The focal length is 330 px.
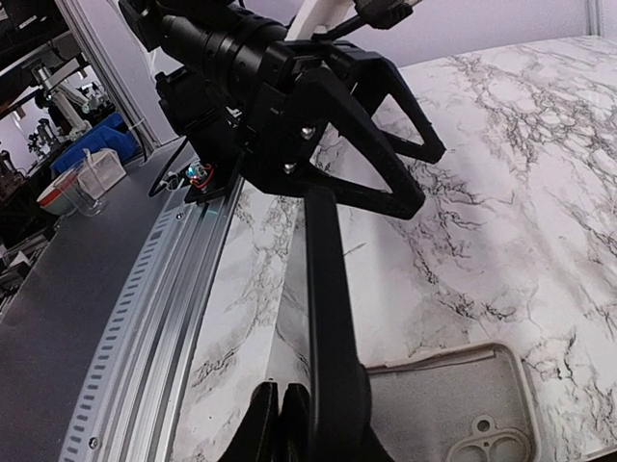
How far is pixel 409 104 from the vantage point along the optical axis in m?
0.211

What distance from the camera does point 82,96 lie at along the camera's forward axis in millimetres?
990

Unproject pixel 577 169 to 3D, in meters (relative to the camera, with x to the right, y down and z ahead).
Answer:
(0.238, -0.051, 0.213)

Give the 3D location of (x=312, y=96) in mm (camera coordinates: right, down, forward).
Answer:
(5, -54, 129)

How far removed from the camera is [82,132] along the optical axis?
1.053 m

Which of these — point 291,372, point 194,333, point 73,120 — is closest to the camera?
point 291,372

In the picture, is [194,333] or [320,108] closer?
[320,108]

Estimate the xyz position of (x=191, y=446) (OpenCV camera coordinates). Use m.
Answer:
(-0.069, 0.138, 0.172)

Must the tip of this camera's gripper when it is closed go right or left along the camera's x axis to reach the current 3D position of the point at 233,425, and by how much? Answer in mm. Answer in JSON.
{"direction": "left", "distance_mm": 42}

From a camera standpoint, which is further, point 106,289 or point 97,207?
point 97,207

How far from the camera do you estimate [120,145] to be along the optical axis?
73.3 cm

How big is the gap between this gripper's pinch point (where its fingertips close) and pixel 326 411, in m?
0.050

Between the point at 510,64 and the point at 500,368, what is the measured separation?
0.467 m

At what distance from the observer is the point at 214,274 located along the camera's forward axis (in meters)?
0.290

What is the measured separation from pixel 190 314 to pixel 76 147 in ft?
2.282

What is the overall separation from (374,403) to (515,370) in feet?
0.258

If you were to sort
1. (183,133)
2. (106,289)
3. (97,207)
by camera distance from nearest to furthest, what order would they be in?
(106,289) → (183,133) → (97,207)

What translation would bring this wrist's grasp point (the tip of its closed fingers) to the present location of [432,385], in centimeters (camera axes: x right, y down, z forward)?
(6.9, 3.2, 6.1)

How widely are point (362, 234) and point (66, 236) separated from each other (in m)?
0.588

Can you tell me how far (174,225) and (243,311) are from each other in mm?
193

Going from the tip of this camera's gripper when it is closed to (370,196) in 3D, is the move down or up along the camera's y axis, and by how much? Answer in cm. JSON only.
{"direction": "up", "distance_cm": 6.7}

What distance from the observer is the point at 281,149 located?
14.7cm

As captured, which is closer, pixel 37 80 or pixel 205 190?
pixel 205 190

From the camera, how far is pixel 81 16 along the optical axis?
1.588 ft

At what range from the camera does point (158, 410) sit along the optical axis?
0.662 feet

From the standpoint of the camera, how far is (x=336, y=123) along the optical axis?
134mm

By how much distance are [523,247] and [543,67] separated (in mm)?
371
